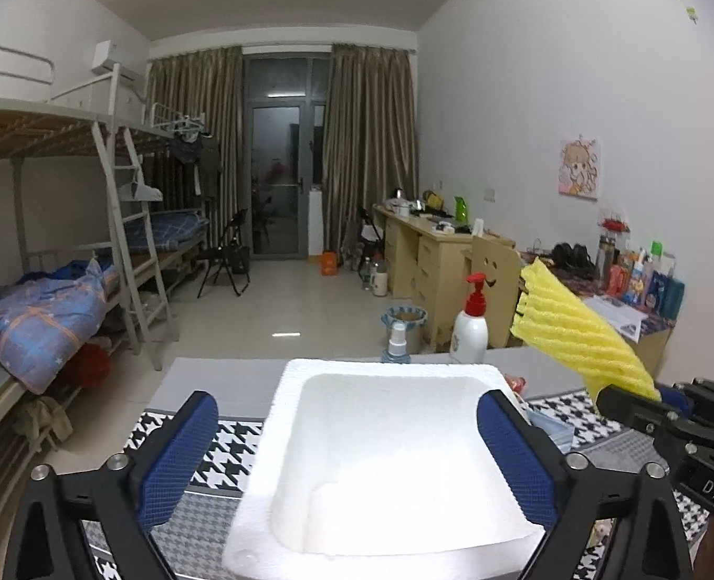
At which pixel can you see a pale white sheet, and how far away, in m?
[423, 512], 0.232 m

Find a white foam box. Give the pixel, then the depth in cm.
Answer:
(291, 390), 21.3 cm

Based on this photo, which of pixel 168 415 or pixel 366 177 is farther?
pixel 366 177

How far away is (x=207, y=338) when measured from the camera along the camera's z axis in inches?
80.62

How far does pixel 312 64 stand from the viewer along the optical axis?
326.6 cm

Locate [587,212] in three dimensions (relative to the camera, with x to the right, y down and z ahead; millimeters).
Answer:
(1157, -397, 1290)

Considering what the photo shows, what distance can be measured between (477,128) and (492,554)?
108.67 inches

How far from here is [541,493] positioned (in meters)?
0.062

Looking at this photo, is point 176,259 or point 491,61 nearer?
point 491,61

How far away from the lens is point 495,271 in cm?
122.9

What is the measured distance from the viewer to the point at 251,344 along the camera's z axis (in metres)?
2.029

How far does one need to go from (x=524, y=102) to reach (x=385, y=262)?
6.293 ft

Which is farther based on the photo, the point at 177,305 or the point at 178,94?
the point at 178,94

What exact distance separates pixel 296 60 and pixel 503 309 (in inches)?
149.36

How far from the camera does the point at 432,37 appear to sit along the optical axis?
2749mm

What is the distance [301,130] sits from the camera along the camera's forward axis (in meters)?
3.541

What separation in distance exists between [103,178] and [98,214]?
0.386m

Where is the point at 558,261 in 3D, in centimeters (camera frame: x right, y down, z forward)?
(93.6, -14.0, 129.0)

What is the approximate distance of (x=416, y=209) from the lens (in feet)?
9.585
